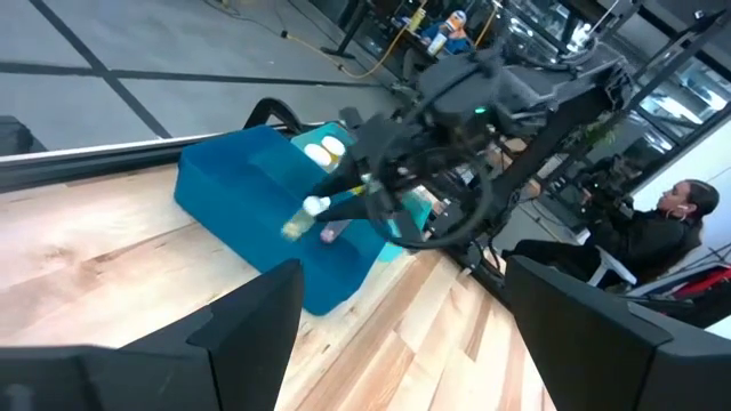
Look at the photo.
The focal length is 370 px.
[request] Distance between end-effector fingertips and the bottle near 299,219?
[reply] 34.8 centimetres
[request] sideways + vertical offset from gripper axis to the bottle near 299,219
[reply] left: 9.4 centimetres and down: 10.8 centimetres
